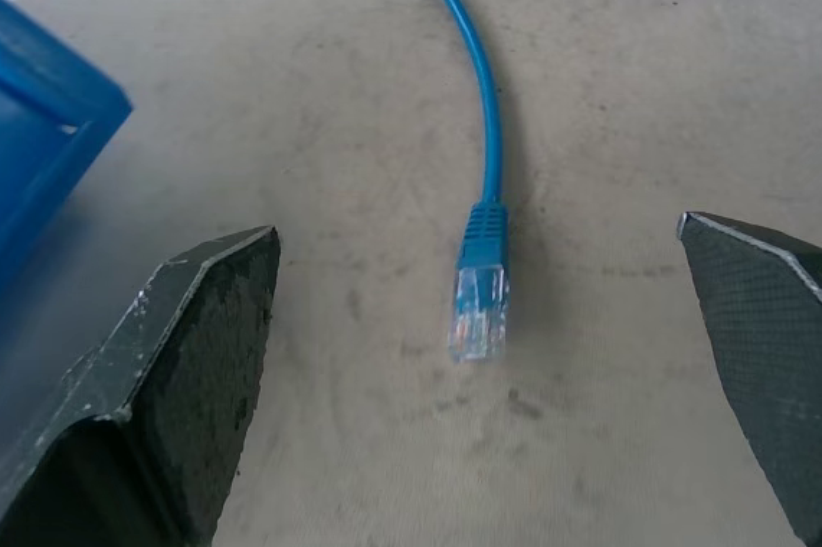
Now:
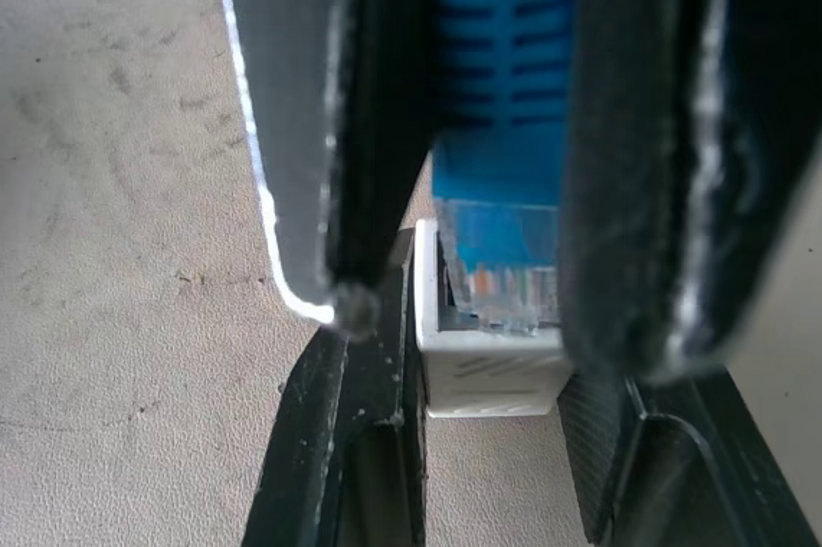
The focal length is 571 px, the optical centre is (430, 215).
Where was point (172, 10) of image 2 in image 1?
[405, 248]
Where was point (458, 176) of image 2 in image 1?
moved
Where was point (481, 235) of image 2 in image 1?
moved
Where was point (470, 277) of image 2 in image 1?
moved
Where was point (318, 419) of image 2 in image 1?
on the gripper
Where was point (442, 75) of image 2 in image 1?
moved
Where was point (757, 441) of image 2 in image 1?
on the gripper
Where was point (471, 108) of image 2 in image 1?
moved
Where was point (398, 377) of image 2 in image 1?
on the gripper
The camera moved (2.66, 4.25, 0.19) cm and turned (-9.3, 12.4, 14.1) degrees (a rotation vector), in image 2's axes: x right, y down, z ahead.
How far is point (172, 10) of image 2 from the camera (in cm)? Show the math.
Match in image 1: (405, 248)
Lens distortion: small
With the camera's turn undone = (405, 248) rotated by (9.3, -12.4, -14.1) degrees = (276, 176)
Disparity in y = 176 − 10 = 166 px
Pixels from centre = 176 − 215 = -39 px
Depth = (focal length × move down − pixels from centre × move ahead) ÷ disparity = (571 × 4.25 − (-39) × 0.19) ÷ 166 = (2426.75 − (-7.41)) ÷ 166 = 2434.16 ÷ 166 = 14.7 cm
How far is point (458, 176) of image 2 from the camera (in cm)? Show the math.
Match in image 1: it moved, so can't triangulate
Depth by eye ≈ 5.7 cm
